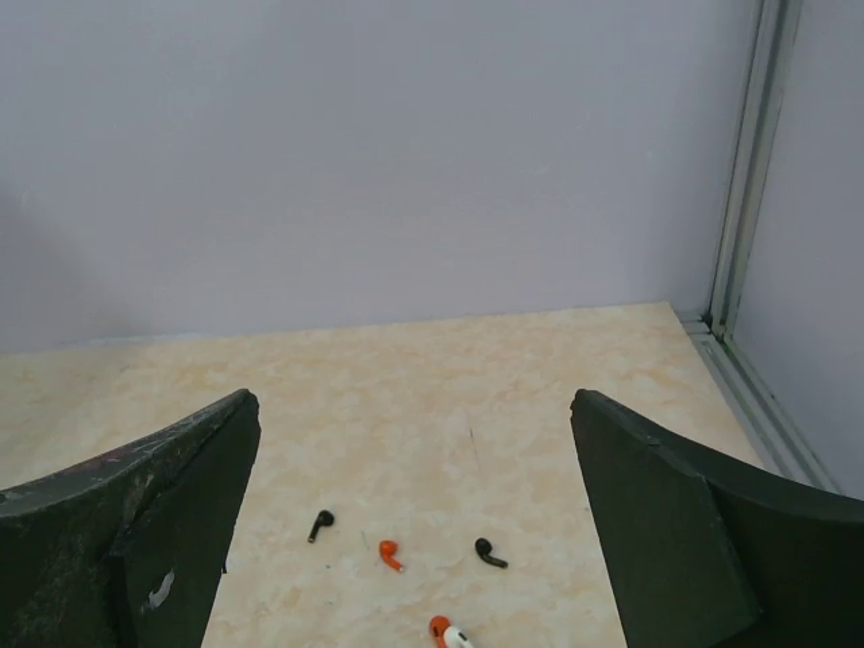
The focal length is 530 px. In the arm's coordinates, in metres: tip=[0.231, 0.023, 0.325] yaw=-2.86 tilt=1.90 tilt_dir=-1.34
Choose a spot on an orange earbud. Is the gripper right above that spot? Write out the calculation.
Orange earbud: pixel (388, 547)
Where the gripper would land: below the image
Gap right in the image ≈ -0.074 m
Gap up in the image ≈ 0.183 m
Image right, in the arm's axes = (cos(yaw), sin(yaw)) = (cos(-2.86), sin(-2.86)) = (-0.961, -0.278)
Image up, in the arm's axes = (-sin(yaw), cos(yaw)) = (0.278, -0.961)
Move = gap right × image right + gap up × image up = -0.074 × (-0.961, -0.278) + 0.183 × (0.278, -0.961) = (0.122, -0.155) m
Target = tip + move = (0.231, 0.023) + (0.122, -0.155) = (0.353, -0.132) m
Distance to move = √(0.122² + (-0.155)²) = 0.197 m
Lined up (within 0.02 m)? 0.197 ≥ 0.02, so no
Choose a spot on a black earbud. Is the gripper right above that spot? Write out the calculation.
Black earbud: pixel (483, 547)
Where the gripper would land: below the image
Gap right in the image ≈ 0.009 m
Gap up in the image ≈ 0.173 m
Image right, in the arm's axes = (cos(yaw), sin(yaw)) = (cos(-2.86), sin(-2.86)) = (-0.961, -0.278)
Image up, in the arm's axes = (-sin(yaw), cos(yaw)) = (0.278, -0.961)
Move = gap right × image right + gap up × image up = 0.009 × (-0.961, -0.278) + 0.173 × (0.278, -0.961) = (0.039, -0.169) m
Target = tip + move = (0.231, 0.023) + (0.039, -0.169) = (0.270, -0.146) m
Distance to move = √(0.039² + (-0.169)²) = 0.173 m
Lined up (within 0.02 m)? 0.173 ≥ 0.02, so no
